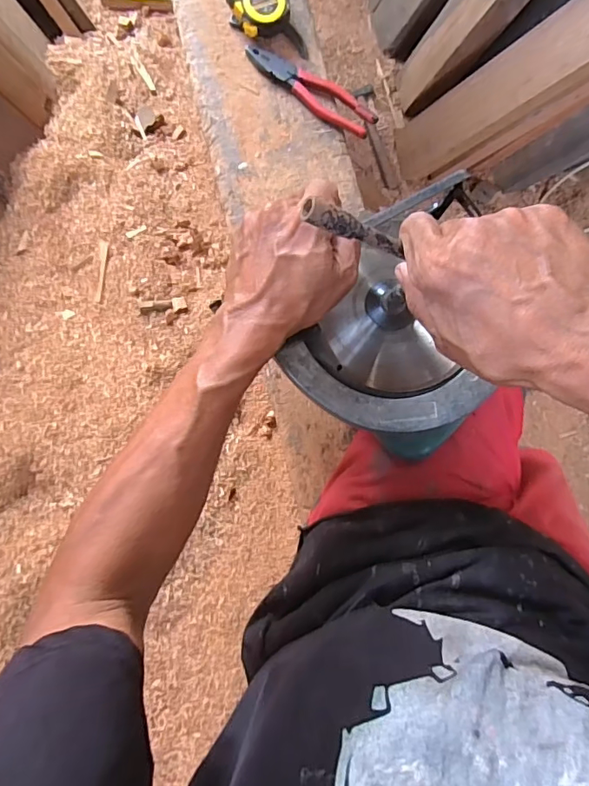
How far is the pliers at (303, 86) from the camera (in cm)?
65.8
